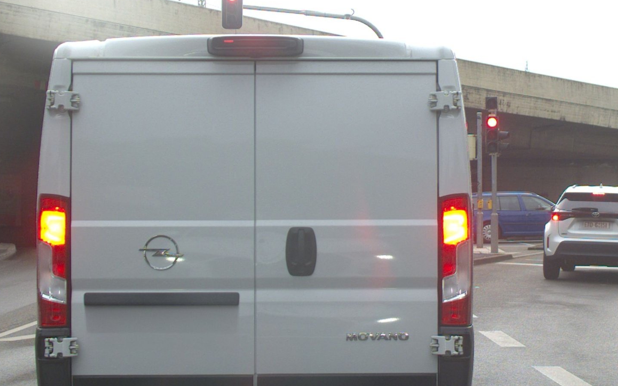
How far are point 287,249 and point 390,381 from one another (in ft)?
2.49

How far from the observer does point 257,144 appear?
21.9ft

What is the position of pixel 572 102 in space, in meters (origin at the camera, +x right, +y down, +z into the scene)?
(10.76, -3.68, 59.73)

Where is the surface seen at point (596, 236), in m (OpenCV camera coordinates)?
(4.59, 0.70, 23.39)

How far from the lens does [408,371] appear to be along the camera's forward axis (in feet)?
22.0

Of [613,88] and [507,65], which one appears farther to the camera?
[613,88]

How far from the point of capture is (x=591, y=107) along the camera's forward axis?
200 ft

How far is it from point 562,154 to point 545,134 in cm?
725

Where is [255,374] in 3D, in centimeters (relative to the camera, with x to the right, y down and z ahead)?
(-24, 82, 668)

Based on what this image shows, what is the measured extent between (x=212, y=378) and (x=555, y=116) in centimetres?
5334

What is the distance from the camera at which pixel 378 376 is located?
6715 millimetres

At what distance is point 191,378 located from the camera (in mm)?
6692

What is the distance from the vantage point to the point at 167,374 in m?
6.71

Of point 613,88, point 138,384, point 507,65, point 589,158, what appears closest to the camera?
point 138,384

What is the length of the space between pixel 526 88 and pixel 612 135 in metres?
12.0

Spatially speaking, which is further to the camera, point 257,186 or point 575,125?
point 575,125

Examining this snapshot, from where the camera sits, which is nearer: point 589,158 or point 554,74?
point 554,74

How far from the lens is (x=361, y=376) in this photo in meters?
6.68

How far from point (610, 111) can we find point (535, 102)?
6.05 m

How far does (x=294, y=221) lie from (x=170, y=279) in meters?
0.62

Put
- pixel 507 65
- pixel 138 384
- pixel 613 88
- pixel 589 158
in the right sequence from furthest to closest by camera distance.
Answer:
pixel 589 158 → pixel 613 88 → pixel 507 65 → pixel 138 384

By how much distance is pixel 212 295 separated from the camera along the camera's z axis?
6.68 meters

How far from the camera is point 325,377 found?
6.73 metres
